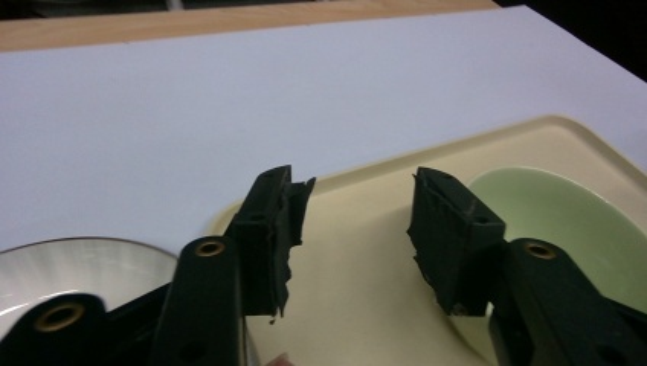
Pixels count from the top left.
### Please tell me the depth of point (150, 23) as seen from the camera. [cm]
37.4

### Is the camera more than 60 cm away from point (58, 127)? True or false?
False

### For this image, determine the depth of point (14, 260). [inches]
6.4

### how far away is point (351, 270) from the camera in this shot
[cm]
21.3

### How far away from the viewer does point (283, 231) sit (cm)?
8.6

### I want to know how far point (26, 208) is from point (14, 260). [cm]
6.4

